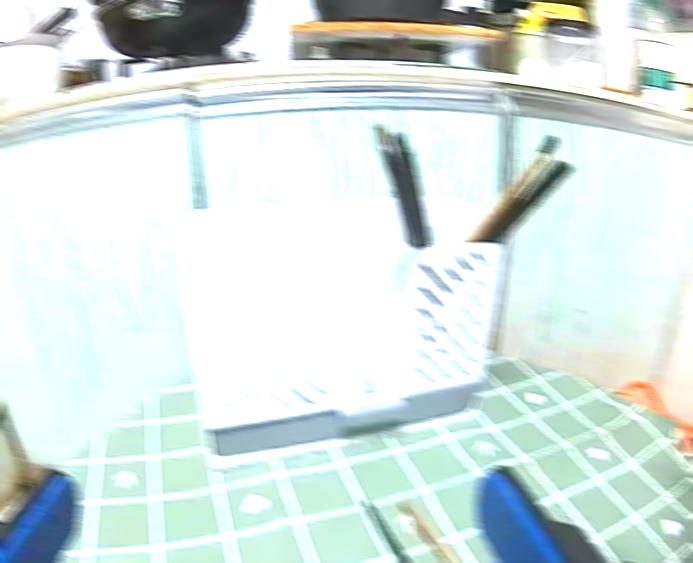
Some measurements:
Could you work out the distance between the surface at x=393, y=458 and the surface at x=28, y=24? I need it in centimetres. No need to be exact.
Just about 81 centimetres.
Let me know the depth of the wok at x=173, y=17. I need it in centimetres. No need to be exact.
Somewhere near 74 centimetres.
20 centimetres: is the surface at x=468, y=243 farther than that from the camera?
yes
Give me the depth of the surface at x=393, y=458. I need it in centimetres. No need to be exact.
Its depth is about 37 centimetres.
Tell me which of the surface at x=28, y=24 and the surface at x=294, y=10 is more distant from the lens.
The farther one is the surface at x=294, y=10.
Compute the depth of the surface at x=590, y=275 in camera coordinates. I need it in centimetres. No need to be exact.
About 77 centimetres.
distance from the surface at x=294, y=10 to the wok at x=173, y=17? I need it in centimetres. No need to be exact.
About 46 centimetres apart.
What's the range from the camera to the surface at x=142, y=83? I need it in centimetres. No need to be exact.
I'd say 61 centimetres.
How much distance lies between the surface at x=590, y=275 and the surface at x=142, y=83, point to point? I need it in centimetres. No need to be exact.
It's about 77 centimetres.
